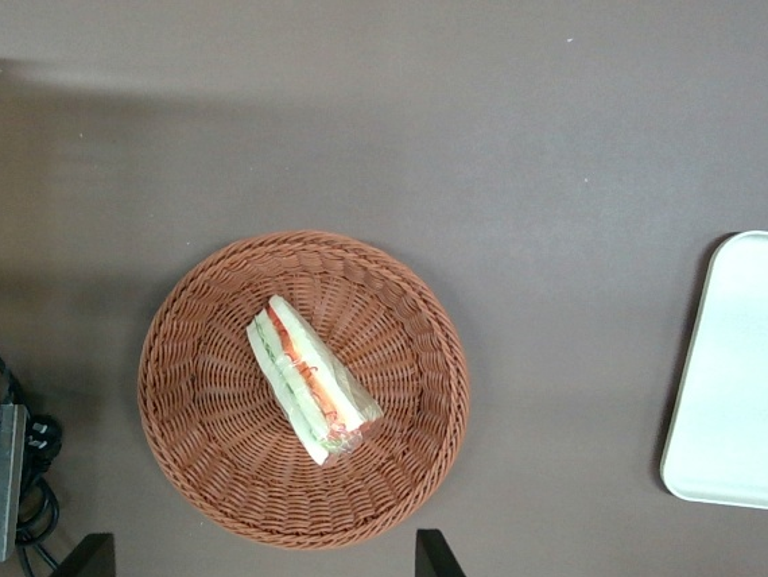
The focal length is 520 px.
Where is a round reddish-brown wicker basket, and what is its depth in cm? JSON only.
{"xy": [175, 405], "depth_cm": 48.7}
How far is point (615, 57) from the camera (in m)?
0.451
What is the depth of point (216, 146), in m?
0.475
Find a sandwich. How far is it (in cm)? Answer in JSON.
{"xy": [310, 382], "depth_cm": 40.6}
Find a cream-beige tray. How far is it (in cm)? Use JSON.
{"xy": [728, 378], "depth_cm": 49.6}
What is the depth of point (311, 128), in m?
0.470
